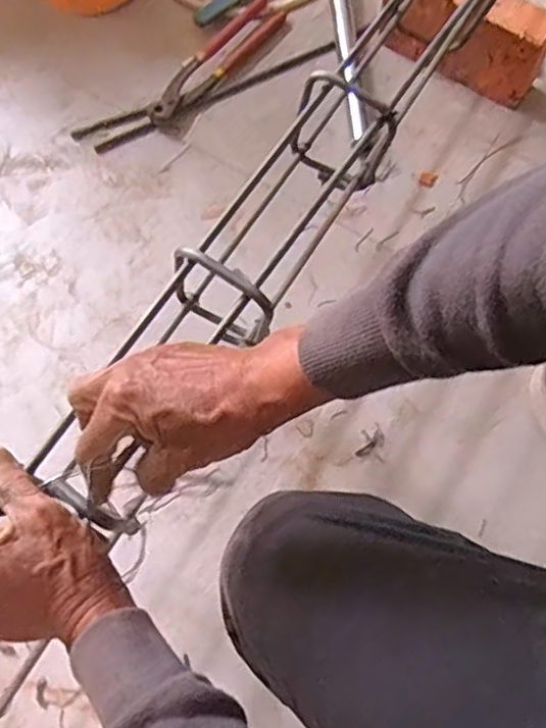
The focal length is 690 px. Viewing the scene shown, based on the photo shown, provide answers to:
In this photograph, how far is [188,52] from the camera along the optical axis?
819mm

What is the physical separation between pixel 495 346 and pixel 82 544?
25.6cm

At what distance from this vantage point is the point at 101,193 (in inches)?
30.07

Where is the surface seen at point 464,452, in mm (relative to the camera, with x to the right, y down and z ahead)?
(178, 81, 636)

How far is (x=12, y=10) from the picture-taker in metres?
0.84

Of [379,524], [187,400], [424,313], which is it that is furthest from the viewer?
[379,524]

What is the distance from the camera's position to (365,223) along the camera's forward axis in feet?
2.43

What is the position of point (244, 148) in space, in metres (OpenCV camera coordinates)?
(-0.032, -0.244, 0.769)

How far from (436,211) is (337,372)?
1.559ft

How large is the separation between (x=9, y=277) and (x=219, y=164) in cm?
26.0

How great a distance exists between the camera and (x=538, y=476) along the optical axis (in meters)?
0.62

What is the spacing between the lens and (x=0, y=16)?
84.0 cm

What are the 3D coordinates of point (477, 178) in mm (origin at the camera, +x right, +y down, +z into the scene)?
(227, -206, 756)

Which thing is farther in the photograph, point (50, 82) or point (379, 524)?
point (50, 82)

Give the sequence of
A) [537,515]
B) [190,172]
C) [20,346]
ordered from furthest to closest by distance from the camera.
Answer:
[190,172] > [20,346] > [537,515]

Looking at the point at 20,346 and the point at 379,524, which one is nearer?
the point at 379,524

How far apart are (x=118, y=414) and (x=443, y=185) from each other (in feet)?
1.70

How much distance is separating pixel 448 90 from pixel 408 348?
605 millimetres

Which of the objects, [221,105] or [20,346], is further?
[221,105]

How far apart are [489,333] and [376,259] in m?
0.46

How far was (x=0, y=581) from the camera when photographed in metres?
0.38

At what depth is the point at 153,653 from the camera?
0.37 meters

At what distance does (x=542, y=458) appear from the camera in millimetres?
624
